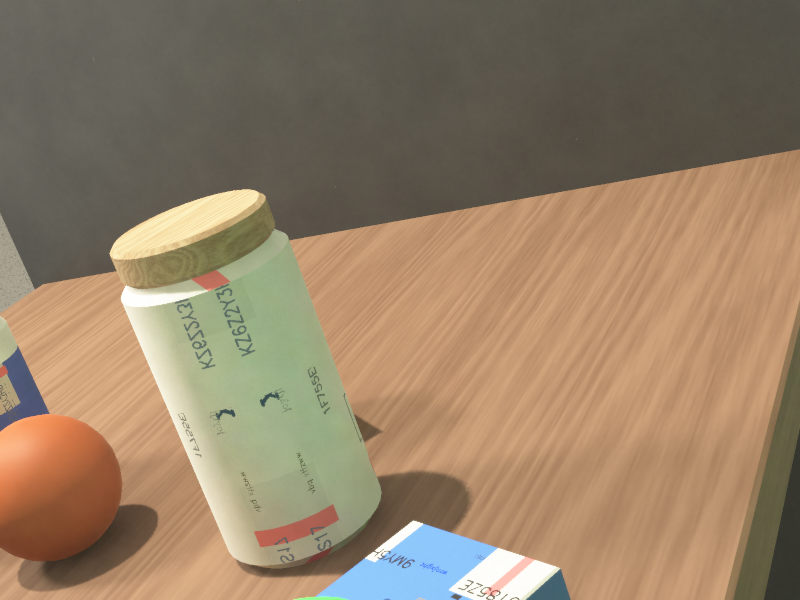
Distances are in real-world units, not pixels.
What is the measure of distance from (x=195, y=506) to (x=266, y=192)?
1.347 ft

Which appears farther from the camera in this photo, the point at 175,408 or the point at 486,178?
the point at 486,178

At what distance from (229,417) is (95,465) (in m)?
0.111

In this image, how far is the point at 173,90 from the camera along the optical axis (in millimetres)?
918

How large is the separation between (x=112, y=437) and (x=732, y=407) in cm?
35.1

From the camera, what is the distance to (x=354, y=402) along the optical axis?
609 millimetres

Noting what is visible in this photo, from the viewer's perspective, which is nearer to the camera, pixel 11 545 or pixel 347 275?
pixel 11 545

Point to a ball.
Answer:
[55, 487]

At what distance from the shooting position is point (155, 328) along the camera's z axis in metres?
0.442

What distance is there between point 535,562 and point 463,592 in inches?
0.97

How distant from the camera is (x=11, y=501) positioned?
1.684 ft

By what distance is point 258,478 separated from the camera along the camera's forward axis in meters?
0.458

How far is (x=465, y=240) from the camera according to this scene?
797 mm

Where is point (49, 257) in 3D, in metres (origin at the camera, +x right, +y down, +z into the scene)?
(-0.307, -0.037, 1.046)

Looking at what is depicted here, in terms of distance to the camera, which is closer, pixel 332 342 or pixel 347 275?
pixel 332 342

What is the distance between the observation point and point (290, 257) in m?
0.458

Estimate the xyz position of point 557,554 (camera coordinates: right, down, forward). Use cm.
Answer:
(5.7, 9.2, 42.9)

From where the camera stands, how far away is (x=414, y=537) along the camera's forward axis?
1.356 feet
